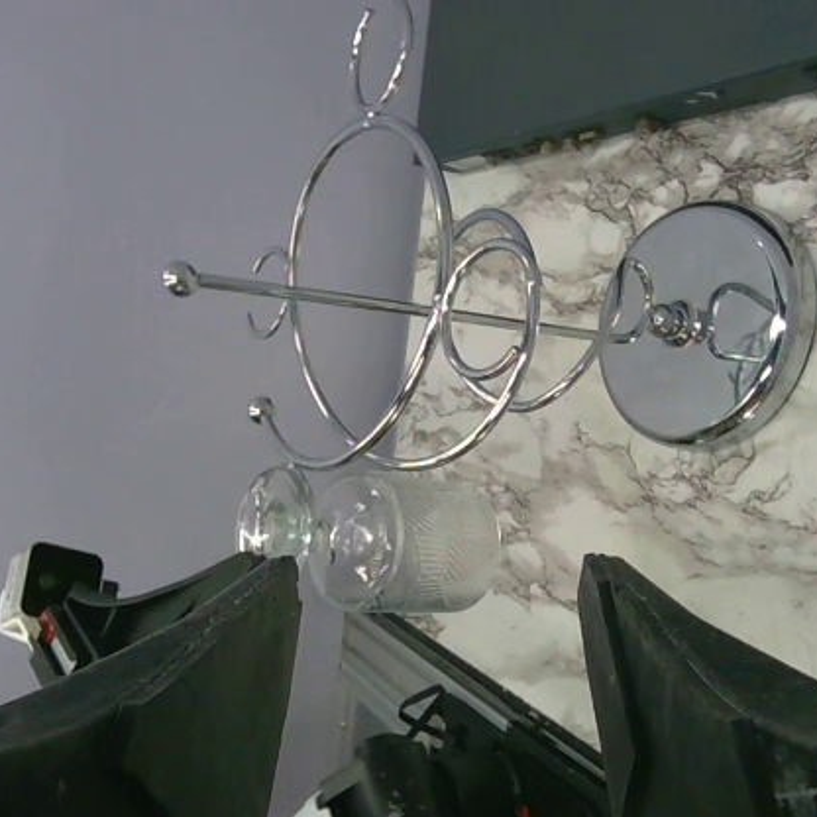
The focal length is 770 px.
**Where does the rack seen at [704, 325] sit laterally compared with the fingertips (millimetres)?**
right: 140 mm

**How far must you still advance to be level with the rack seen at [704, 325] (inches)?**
approx. 10.6 in

